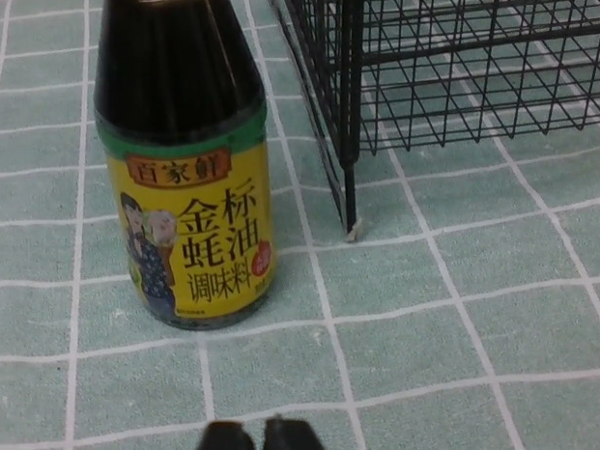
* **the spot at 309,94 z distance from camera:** 0.419 m
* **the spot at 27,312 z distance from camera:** 0.332 m
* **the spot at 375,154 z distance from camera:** 0.406 m
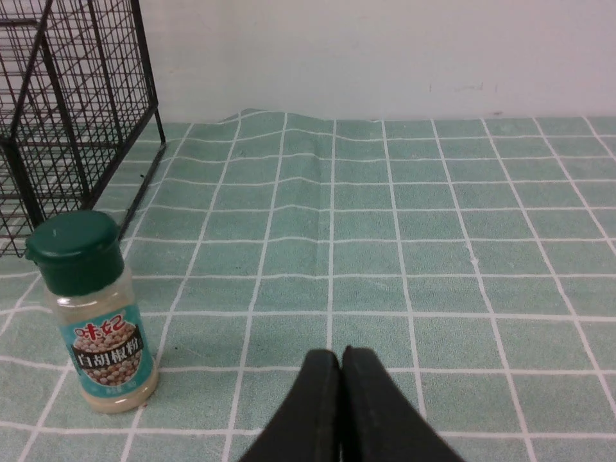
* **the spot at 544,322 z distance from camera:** 0.347 m
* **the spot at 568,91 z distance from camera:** 0.566 m
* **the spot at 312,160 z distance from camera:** 0.521 m
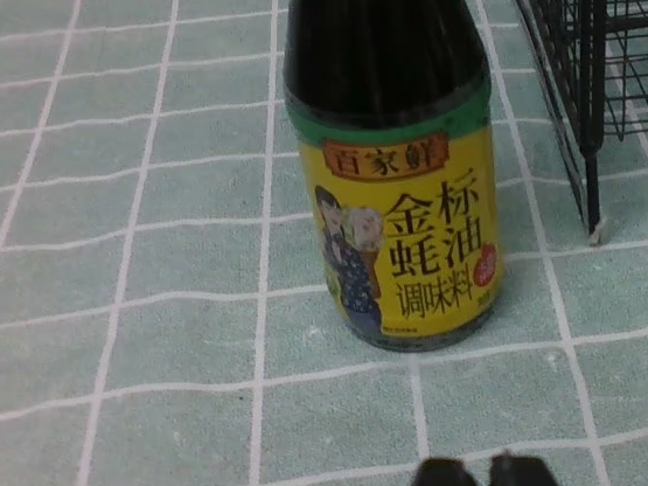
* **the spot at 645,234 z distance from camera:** 0.348 m
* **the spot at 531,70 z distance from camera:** 0.438 m
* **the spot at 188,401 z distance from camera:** 0.324 m
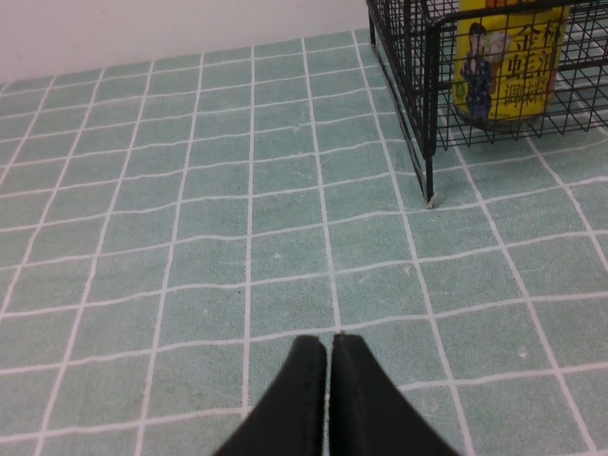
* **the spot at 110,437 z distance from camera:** 0.264 m
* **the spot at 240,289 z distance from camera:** 0.322 m
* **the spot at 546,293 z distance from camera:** 0.290 m
